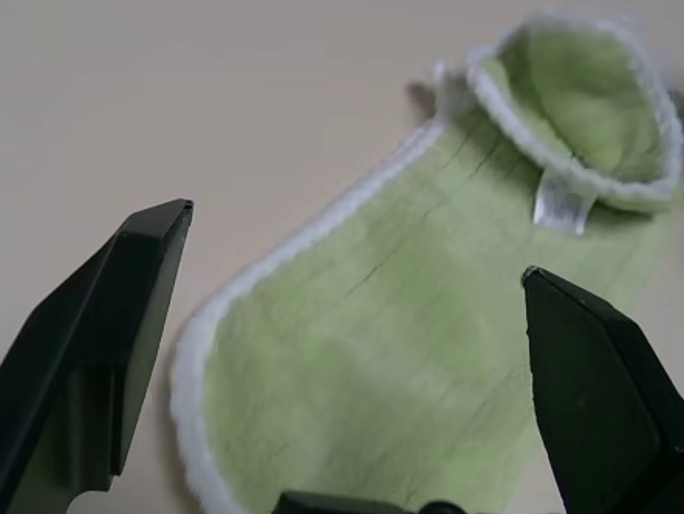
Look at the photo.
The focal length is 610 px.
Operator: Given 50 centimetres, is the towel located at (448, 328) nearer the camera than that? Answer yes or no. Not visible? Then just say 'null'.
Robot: yes
